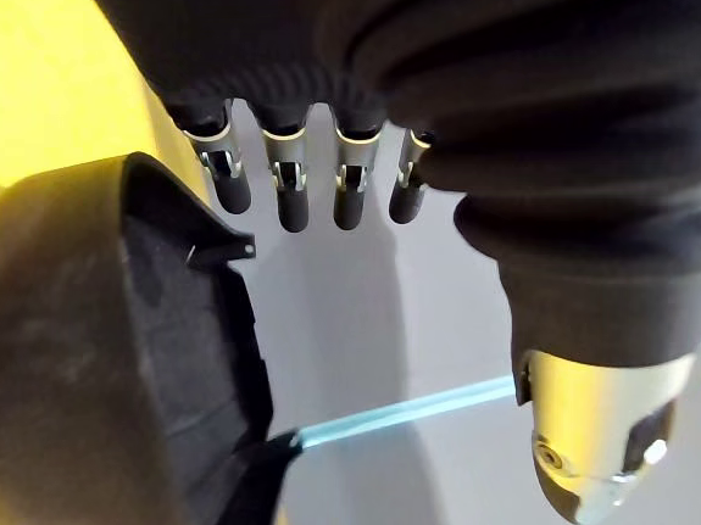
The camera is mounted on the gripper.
**Question:** What's the depth of the point at 188,458 in this frame? In centimetres, please. Just the number.
**Answer:** 24.7

**Question:** What's the z-distance of the point at 145,507 from the camera? In centimetres, please. Just the number.
**Answer:** 10.0

**Question:** Estimate the camera's range to the point at 103,245. In centimetres, please. Just the number.
**Answer:** 11.2

**Question:** Between the point at 40,9 and the point at 457,500, how much farther out is the latter? In centimetres, please. Just the number.
**Answer:** 40.3

**Question:** Report the depth value at the point at 437,322. In centimetres, please. Just the number.
**Answer:** 61.3

**Question:** i need the depth for the point at 294,23
In centimetres, please. Just the number.
**Answer:** 6.3

**Question:** what's the real distance the point at 40,9 to the point at 145,507
In centimetres, please. Just the number.
**Answer:** 22.6

